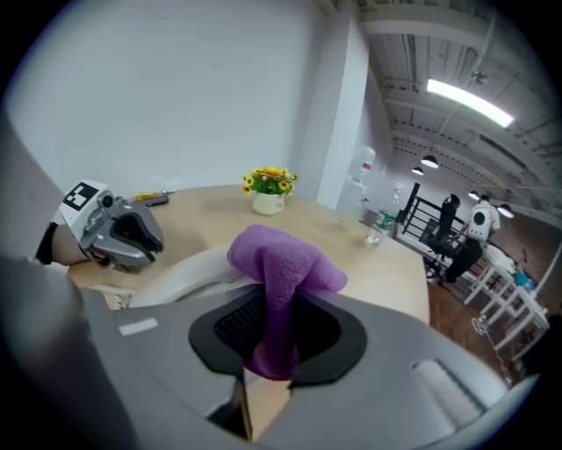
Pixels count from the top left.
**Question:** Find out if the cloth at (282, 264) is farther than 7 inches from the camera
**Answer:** No.

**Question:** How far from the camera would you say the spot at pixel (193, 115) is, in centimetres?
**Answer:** Roughly 46.9 centimetres.

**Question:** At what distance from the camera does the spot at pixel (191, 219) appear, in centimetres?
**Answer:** Roughly 37.7 centimetres.

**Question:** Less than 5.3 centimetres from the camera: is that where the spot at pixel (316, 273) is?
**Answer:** No.

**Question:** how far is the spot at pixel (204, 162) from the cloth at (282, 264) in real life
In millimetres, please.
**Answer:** Roughly 756 millimetres.

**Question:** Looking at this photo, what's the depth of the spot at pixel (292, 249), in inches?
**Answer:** Roughly 3.8 inches.

